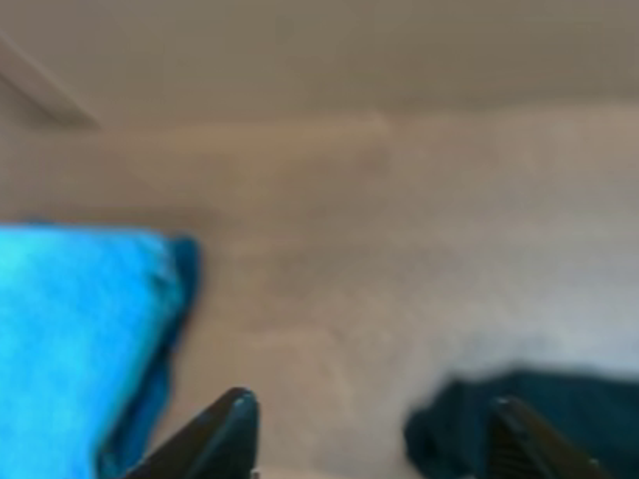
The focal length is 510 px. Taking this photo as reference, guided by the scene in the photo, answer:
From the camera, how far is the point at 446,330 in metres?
0.436

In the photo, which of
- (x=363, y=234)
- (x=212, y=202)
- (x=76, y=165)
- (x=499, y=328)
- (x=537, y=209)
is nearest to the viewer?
(x=499, y=328)

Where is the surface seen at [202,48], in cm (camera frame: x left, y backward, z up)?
(11.6, -52.2, 19.2)

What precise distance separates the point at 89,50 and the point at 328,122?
0.259 metres

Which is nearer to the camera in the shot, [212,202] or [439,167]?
[439,167]

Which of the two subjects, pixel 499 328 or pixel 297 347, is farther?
pixel 297 347

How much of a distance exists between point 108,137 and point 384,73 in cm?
37.2

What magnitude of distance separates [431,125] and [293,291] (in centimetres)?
22.9

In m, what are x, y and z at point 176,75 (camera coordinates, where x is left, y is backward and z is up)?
(0.153, -0.566, 0.178)

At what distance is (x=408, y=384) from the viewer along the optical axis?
0.427m

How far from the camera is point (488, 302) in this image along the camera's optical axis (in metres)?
0.435

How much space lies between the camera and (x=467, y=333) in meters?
0.429

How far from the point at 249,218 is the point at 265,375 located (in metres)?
0.169

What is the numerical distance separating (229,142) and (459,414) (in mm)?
395

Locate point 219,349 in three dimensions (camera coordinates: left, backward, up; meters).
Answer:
(0.093, -0.495, -0.104)

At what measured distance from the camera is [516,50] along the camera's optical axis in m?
0.452

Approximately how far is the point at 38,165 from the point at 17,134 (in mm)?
67

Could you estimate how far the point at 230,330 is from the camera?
500 millimetres

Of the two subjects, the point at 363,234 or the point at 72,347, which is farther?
the point at 363,234

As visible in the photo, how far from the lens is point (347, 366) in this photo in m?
0.450

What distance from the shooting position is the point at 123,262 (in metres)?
0.445

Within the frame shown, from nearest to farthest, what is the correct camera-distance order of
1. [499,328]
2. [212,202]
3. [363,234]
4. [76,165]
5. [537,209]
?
1. [499,328]
2. [537,209]
3. [363,234]
4. [212,202]
5. [76,165]

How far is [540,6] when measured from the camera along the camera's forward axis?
0.405 meters
